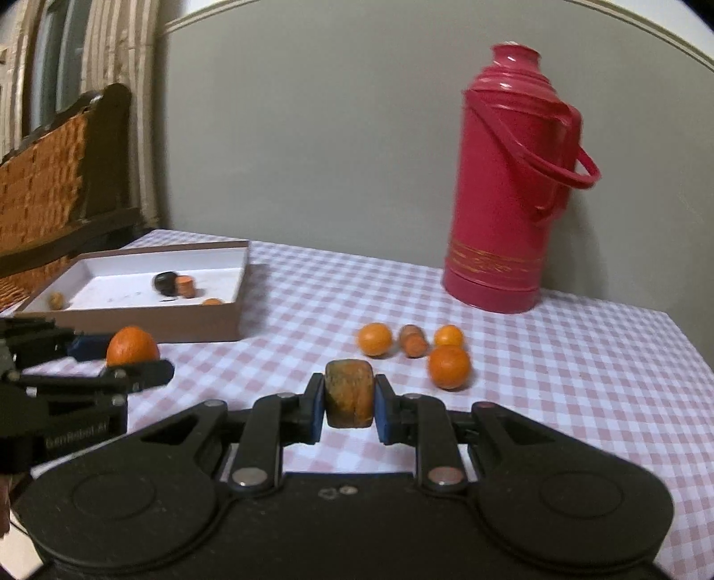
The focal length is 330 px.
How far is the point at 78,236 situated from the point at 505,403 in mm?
802

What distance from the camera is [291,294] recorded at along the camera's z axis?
0.446m

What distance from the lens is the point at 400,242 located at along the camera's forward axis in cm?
59.1

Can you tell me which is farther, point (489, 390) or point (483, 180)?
point (483, 180)

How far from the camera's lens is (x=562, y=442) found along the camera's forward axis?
62 mm

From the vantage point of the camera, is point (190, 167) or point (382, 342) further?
point (190, 167)

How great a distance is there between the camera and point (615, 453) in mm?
199

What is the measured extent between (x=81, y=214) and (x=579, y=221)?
103.1 cm

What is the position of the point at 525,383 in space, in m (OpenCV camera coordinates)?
(0.176, 0.081, 0.293)

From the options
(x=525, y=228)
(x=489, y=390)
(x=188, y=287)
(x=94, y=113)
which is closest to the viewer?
(x=489, y=390)

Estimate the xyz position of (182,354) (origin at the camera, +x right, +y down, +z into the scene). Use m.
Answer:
(-0.174, 0.054, 0.316)

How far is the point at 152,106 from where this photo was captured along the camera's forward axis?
2.104 feet

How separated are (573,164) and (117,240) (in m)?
0.899

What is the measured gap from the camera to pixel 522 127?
0.312m

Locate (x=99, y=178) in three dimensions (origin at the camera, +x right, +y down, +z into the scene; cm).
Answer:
(-59.6, -29.7, 59.0)

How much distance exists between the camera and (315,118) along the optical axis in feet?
1.784

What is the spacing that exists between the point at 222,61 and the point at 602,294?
894 millimetres

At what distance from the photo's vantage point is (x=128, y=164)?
0.658 meters

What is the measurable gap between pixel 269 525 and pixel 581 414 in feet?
1.042

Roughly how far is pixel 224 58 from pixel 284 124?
0.236 metres

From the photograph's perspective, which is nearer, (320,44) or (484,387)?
(484,387)

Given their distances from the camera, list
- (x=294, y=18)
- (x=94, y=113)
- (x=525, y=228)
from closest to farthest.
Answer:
1. (x=525, y=228)
2. (x=294, y=18)
3. (x=94, y=113)

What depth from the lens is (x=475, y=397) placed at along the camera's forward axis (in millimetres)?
278
